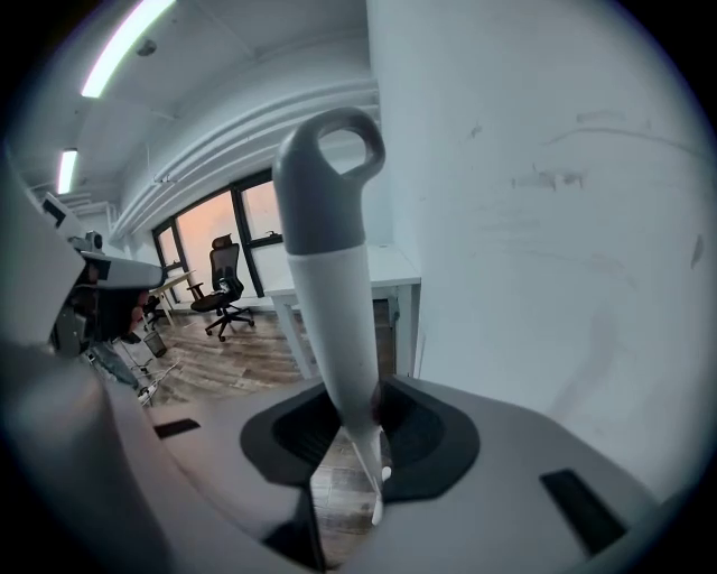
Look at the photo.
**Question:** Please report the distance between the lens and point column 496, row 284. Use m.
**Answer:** 0.18

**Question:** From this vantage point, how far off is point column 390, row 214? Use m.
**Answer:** 1.39

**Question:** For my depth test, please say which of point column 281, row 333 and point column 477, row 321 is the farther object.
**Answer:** point column 281, row 333

